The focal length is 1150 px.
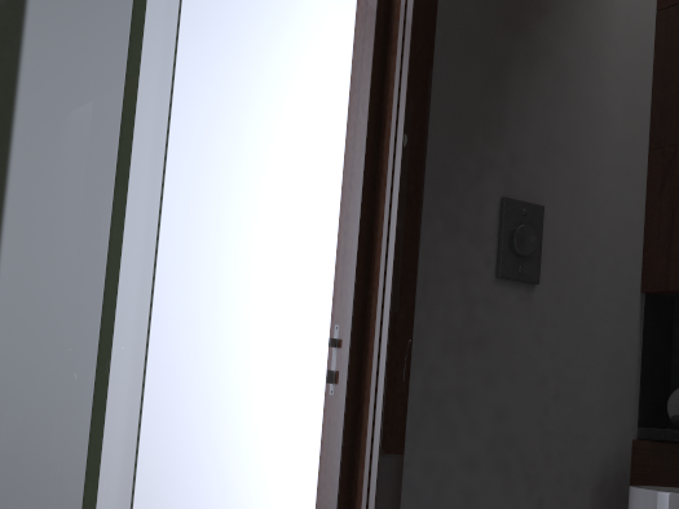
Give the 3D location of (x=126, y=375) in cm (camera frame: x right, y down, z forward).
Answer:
(-20, 11, 106)

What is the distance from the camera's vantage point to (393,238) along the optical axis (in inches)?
85.9

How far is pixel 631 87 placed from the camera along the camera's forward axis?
2567 millimetres

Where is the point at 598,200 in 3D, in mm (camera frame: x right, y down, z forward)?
(549, -113, 2485)

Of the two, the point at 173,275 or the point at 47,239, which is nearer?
the point at 47,239

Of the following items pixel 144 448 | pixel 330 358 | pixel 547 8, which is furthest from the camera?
pixel 144 448

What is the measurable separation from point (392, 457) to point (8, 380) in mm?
1233

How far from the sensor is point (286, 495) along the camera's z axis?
3821mm

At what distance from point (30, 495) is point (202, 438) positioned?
8.85 feet

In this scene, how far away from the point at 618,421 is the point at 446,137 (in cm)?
73

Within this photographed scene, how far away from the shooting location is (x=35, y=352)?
1.01m

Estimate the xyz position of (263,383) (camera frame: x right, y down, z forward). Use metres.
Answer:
(-0.26, 0.43, 3.81)

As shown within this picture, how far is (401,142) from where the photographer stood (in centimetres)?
221

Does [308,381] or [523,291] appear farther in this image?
[308,381]

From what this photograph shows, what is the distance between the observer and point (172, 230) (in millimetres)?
3667

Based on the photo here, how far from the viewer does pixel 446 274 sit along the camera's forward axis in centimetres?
224

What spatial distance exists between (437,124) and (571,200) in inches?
14.7

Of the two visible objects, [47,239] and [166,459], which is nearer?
[47,239]

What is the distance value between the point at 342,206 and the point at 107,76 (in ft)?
4.12

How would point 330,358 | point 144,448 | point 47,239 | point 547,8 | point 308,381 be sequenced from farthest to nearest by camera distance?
point 308,381 > point 144,448 > point 547,8 > point 330,358 > point 47,239

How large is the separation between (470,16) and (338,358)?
73 centimetres

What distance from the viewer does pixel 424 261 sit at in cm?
221

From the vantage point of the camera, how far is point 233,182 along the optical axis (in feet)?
12.5
